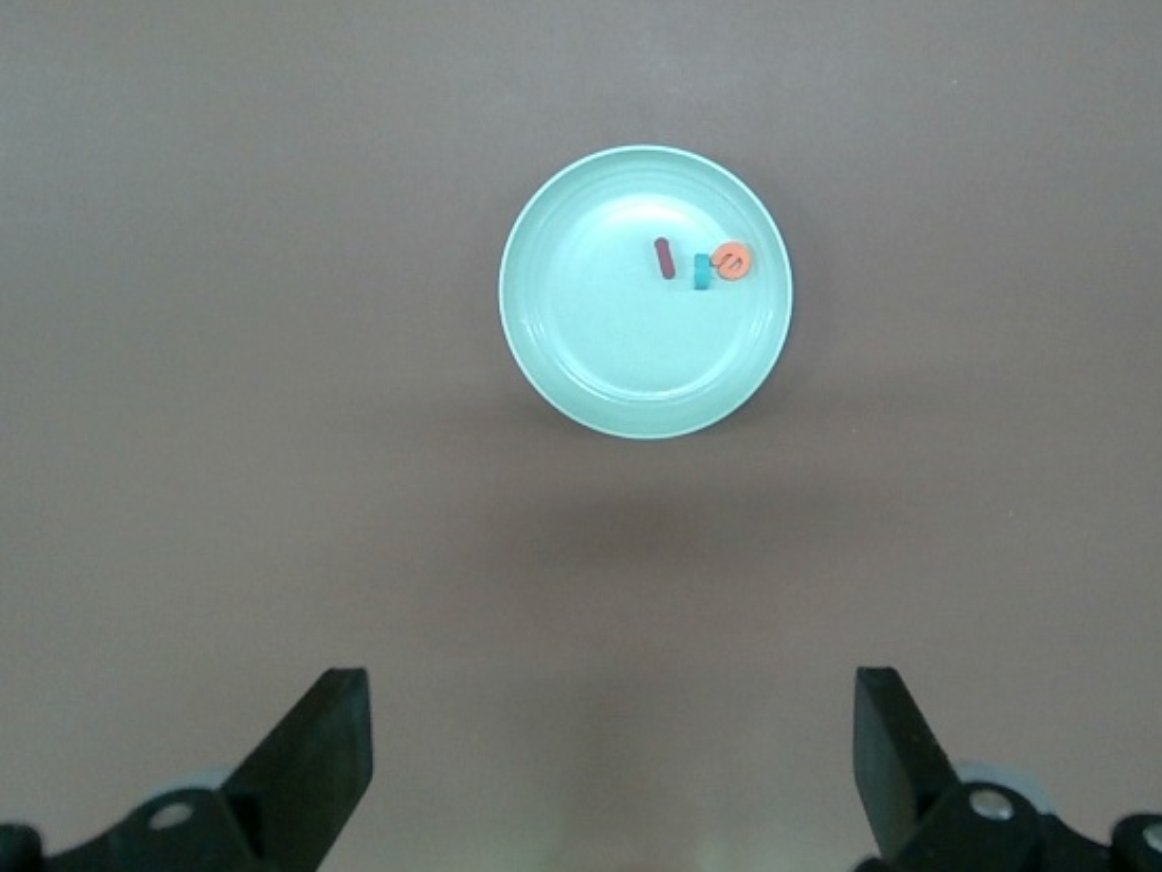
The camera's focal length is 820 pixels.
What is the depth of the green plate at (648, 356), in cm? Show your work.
True size ≈ 19.7 cm
Edges: (500, 292), (792, 292)
Apparent size = 792 − 500 = 292 px
Depth = focal length × true size ÷ apparent size = 820 × 19.7 ÷ 292 = 55.3 cm
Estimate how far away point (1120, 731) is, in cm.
63.6
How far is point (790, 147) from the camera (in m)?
0.56
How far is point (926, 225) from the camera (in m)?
0.56
